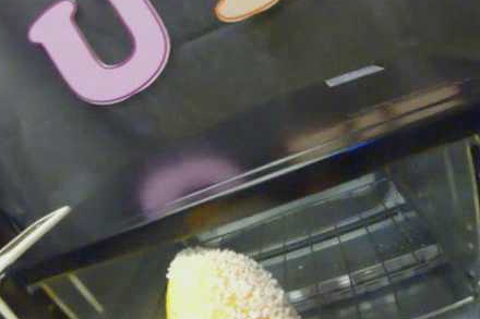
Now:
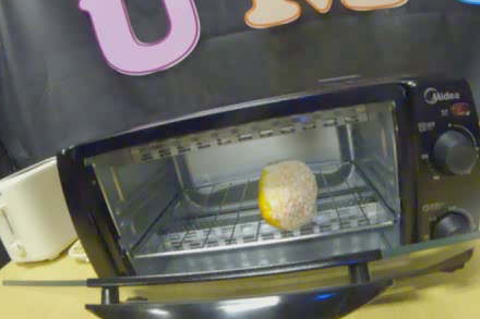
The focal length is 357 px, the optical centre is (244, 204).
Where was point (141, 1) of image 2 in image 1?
[94, 19]
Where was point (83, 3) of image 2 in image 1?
[33, 35]
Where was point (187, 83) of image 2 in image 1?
[170, 101]
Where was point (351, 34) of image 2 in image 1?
[345, 8]
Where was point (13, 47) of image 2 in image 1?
out of view
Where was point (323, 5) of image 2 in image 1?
out of view
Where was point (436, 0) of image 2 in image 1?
out of view
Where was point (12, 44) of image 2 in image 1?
out of view
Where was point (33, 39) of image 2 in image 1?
out of view
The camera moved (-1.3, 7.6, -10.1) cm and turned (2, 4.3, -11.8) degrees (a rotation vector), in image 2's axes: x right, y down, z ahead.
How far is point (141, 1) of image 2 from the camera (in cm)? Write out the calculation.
Match in image 1: (94, 19)
Lens distortion: too large to triangulate
Depth ≈ 66.4 cm
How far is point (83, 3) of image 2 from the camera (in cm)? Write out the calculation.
Match in image 1: (33, 35)
Lens distortion: too large to triangulate
Depth ≈ 68.1 cm
